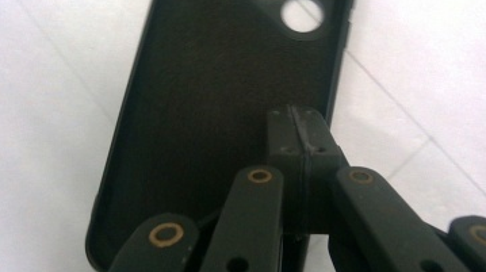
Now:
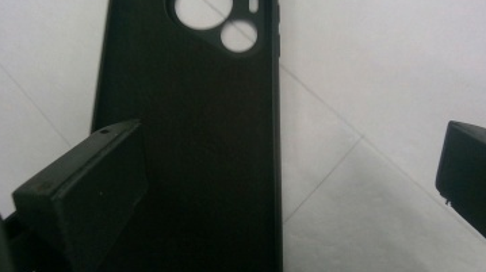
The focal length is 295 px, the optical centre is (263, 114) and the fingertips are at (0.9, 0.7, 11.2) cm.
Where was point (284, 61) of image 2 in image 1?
[351, 48]
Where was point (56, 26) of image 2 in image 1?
out of view
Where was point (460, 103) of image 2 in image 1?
out of view
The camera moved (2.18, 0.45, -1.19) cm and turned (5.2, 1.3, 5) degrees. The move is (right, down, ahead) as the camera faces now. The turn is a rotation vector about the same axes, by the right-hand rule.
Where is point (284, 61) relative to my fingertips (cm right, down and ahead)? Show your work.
Match in image 1: (351, 48)
Lens distortion: small
Corrected for the turn = (351, 48) rotated by (-5.2, -1.3, -5) degrees = (338, 69)
Parallax in x = 338 − 284 = 54 px
Pixels from centre = 338 − 263 = 75 px
Depth = (focal length × move right − pixels from centre × move ahead) ÷ parallax = (295 × 2.18 − 75 × (-1.19)) ÷ 54 = (643.1 − (-89.25)) ÷ 54 = 732.35 ÷ 54 = 13.6 cm
Right of the camera = (x − centre x) × depth ÷ focal length = (284 − 263) × 13.6 ÷ 295 = 1.0 cm
Down from the camera = (y − centre y) × depth ÷ focal length = (61 − 114) × 13.6 ÷ 295 = -2.4 cm
Offset = (right, down, depth) − fingertips = (1.0, -2.4, 13.6) − (0.9, 0.7, 11.2) = (0.1, -3.1, 2.4) cm
Is that point where the fingertips would close? no
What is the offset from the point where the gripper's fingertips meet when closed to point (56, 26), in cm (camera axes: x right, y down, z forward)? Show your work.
Match in image 1: out of view, so can't triangulate
Depth by eye ≈ 14.6 cm
Right of the camera ≈ -10.4 cm
Down from the camera ≈ -4.4 cm
Offset = (right, down, depth) − fingertips = (-10.4, -4.4, 14.6) − (0.9, 0.7, 11.2) = (-11.3, -5.1, 3.4) cm
Is that point where the fingertips would close? no
